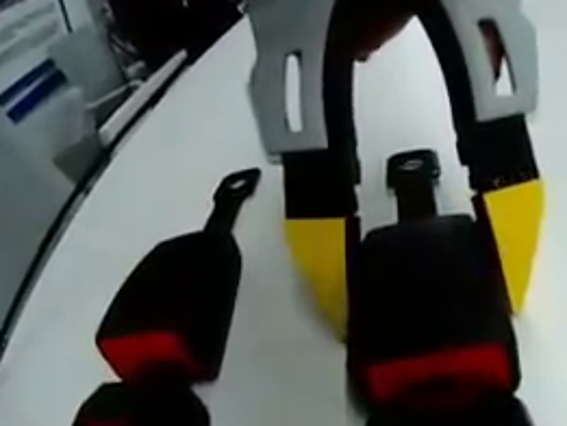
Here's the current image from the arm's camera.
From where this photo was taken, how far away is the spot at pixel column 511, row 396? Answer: 0.104 m
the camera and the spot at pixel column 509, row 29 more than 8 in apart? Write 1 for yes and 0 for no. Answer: 0
